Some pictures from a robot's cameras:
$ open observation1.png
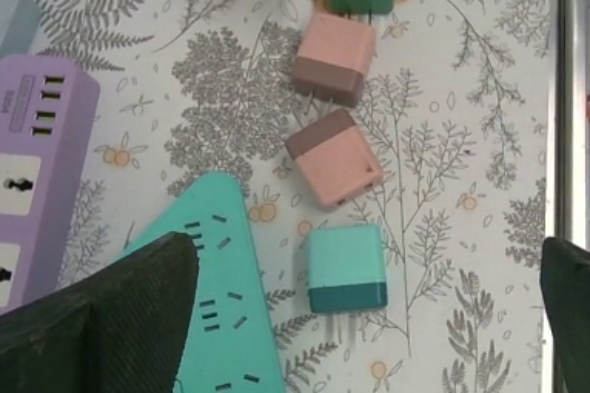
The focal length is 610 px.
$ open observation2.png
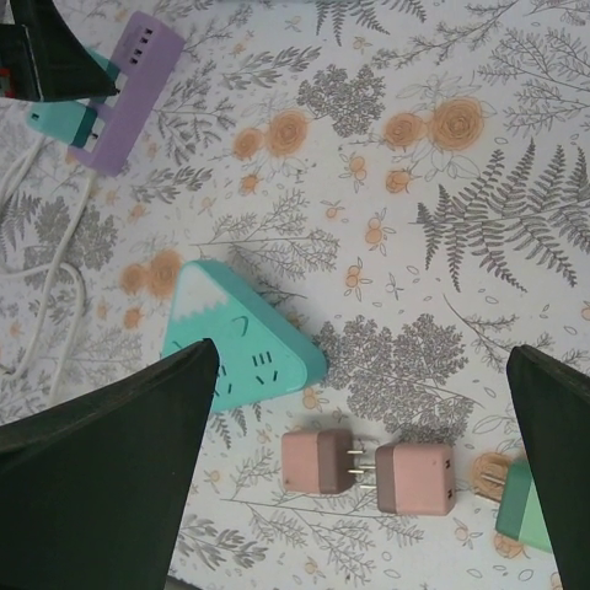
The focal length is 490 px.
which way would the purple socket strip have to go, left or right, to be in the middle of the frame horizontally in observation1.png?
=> right
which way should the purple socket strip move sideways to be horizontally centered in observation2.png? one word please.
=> right
